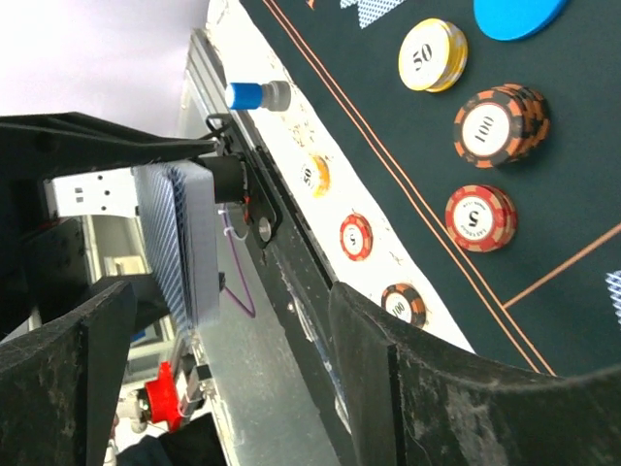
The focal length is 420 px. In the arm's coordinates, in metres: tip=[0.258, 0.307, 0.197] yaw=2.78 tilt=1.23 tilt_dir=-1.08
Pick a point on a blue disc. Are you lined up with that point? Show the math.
Blue disc: at (510, 19)
Where the gripper would land if lowered vertically: (548, 238)
Error right in the picture ≈ -0.027 m
Error up in the picture ≈ 0.114 m
Picture right, in the arm's axes = (cos(yaw), sin(yaw)) = (cos(2.78), sin(2.78)) = (-0.935, 0.354)
Picture up, in the arm's axes = (-sin(yaw), cos(yaw)) = (-0.354, -0.935)
Move = error right × picture right + error up × picture up = -0.027 × (-0.935, 0.354) + 0.114 × (-0.354, -0.935) = (-0.015, -0.116) m
Target = tip + move = (0.258, 0.307) + (-0.015, -0.116) = (0.243, 0.191) m
Length of the move = √((-0.015)² + (-0.116)²) = 0.117 m
Lined up (within 0.02 m)? 0.117 ≥ 0.02, so no
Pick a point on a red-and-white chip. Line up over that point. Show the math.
Red-and-white chip: at (356, 230)
Where the gripper would land if lowered vertically: (548, 238)
Error right in the picture ≈ -0.156 m
Error up in the picture ≈ -0.023 m
Picture right, in the arm's axes = (cos(yaw), sin(yaw)) = (cos(2.78), sin(2.78)) = (-0.935, 0.354)
Picture up, in the arm's axes = (-sin(yaw), cos(yaw)) = (-0.354, -0.935)
Move = error right × picture right + error up × picture up = -0.156 × (-0.935, 0.354) + (-0.023) × (-0.354, -0.935) = (0.154, -0.034) m
Target = tip + move = (0.258, 0.307) + (0.154, -0.034) = (0.412, 0.273) m
Length of the move = √(0.154² + (-0.034)²) = 0.158 m
Lined up before the move (within 0.02 m)? 0.158 ≥ 0.02, so no
